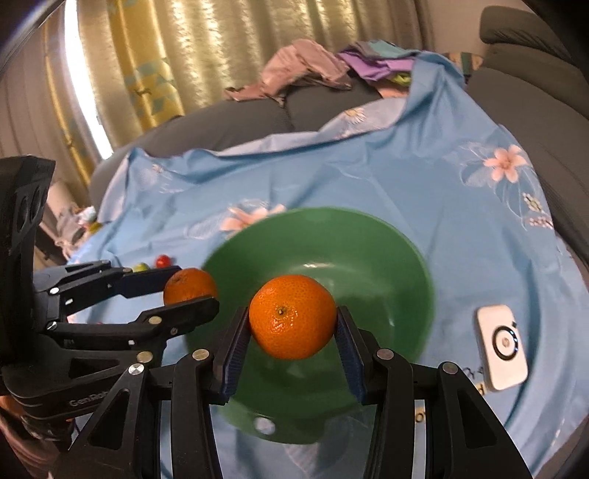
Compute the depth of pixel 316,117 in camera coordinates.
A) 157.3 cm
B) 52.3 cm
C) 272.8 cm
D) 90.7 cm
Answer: B
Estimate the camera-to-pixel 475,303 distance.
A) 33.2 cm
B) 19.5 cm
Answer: B
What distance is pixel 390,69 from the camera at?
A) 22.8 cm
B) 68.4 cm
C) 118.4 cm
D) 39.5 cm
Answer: D
